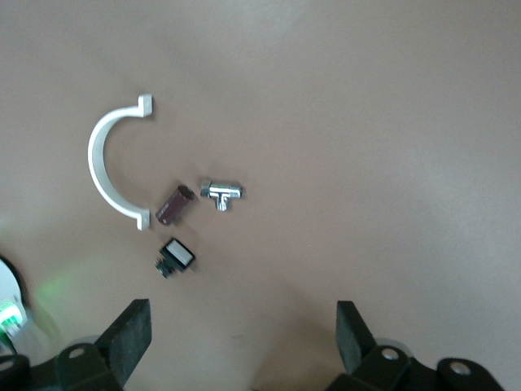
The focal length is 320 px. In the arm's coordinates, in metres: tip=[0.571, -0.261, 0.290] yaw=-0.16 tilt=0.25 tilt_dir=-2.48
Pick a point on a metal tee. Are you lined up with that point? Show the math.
Metal tee: pixel (221, 193)
Going straight down, the gripper lands at: (292, 186)
Offset right in the image ≈ -0.098 m
Offset up in the image ≈ -0.009 m
Image right, in the arm's axes = (cos(yaw), sin(yaw)) = (cos(-0.16), sin(-0.16)) = (0.987, -0.159)
Image up, in the arm's axes = (-sin(yaw), cos(yaw)) = (0.159, 0.987)
Move = offset right × image right + offset up × image up = -0.098 × (0.987, -0.159) + (-0.009) × (0.159, 0.987) = (-0.098, 0.007) m
New position = tip + move = (0.571, -0.261) + (-0.098, 0.007) = (0.473, -0.254) m
Distance to move = √((-0.098)² + 0.007²) = 0.098 m
Lined up (within 0.02 m)? 0.098 ≥ 0.02, so no
